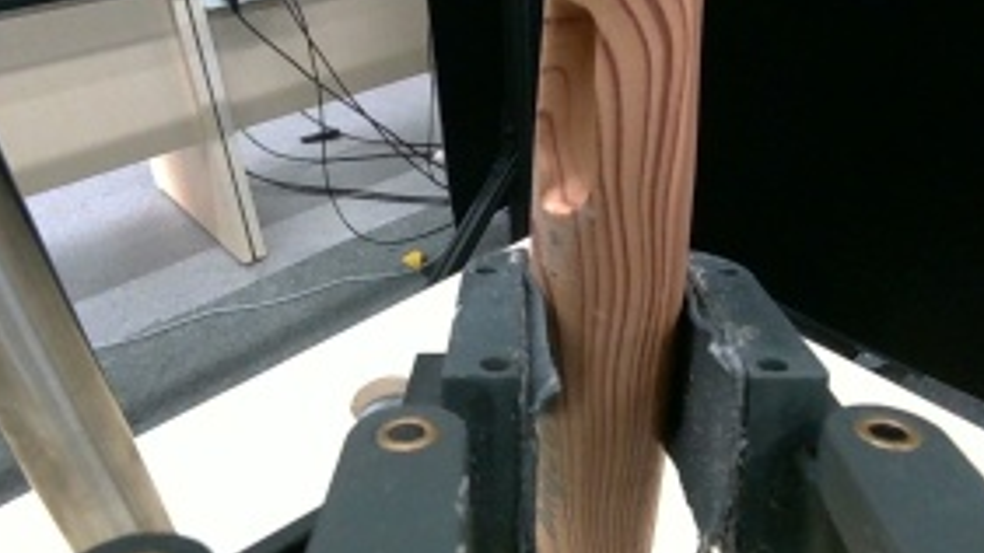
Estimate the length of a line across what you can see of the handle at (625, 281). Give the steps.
Physical size: about 1.8 cm
Endpoints: (533, 276), (684, 285)
Apparent size = sqrt((684 - 533)^2 + (285 - 276)^2) = 151 px
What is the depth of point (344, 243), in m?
2.08
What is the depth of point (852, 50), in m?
1.13
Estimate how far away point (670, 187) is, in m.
0.08
